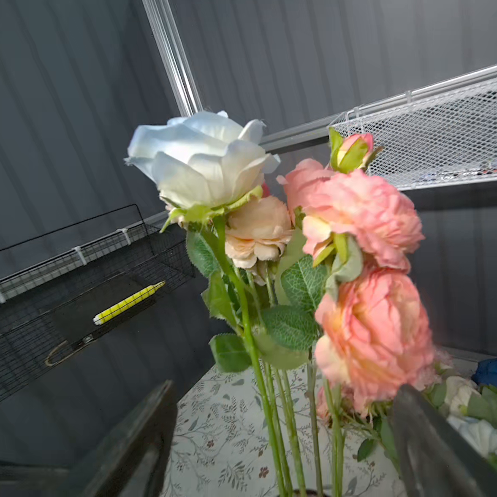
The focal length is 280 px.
<question>With pixel x growing to the right, is the x of the pink bloom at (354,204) minus the x of the pink rose at (258,225) negative or positive?</question>
<answer>Positive.</answer>
<question>Which side of the pink bloom, right or left in the camera view, faces away from the white-headed artificial rose at (204,161)?</question>
<answer>Right.</answer>
